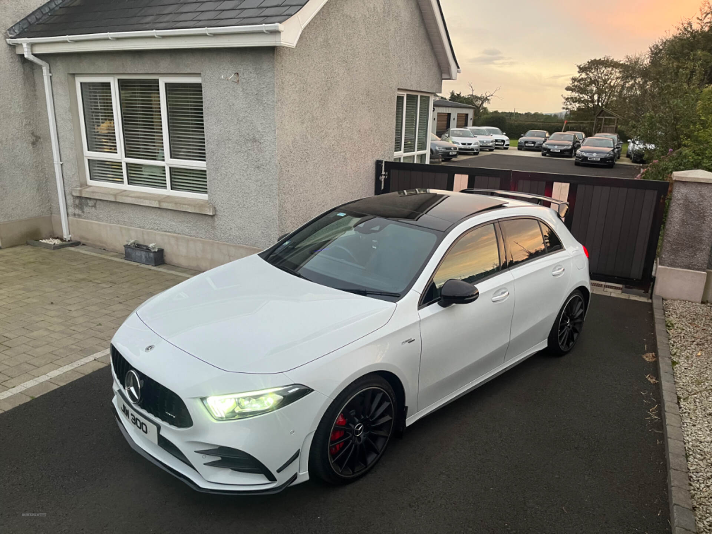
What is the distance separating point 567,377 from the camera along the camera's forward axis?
16.5 ft

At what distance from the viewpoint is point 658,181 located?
278 inches

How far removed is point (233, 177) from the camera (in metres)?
7.27

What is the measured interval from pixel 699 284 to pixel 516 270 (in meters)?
4.08

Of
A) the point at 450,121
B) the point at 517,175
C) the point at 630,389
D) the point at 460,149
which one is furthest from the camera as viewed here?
the point at 450,121

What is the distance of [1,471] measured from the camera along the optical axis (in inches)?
137

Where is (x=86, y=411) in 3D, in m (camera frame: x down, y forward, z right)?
(1.15, 4.21, -2.16)

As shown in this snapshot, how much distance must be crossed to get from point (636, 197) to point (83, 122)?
341 inches

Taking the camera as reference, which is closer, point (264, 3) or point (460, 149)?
point (264, 3)

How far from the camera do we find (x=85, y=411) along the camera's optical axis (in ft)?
13.8

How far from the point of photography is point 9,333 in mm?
5566

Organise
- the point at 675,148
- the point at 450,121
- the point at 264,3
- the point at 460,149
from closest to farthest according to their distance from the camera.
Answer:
the point at 264,3 < the point at 675,148 < the point at 460,149 < the point at 450,121

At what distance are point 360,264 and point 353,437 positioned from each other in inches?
52.4

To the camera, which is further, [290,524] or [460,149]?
[460,149]

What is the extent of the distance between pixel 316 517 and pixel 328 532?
0.45 feet

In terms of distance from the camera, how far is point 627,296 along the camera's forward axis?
7.44 metres

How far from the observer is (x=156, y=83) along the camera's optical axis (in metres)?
7.77

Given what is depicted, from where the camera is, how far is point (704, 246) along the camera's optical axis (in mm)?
6863

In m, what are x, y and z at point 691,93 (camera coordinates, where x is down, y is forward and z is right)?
(-4.75, 14.41, 9.19)

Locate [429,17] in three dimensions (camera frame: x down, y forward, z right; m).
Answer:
(-4.66, 9.80, 1.37)

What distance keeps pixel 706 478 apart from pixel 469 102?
69688 mm

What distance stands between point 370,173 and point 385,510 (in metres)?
6.71

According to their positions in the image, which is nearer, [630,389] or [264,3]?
[630,389]
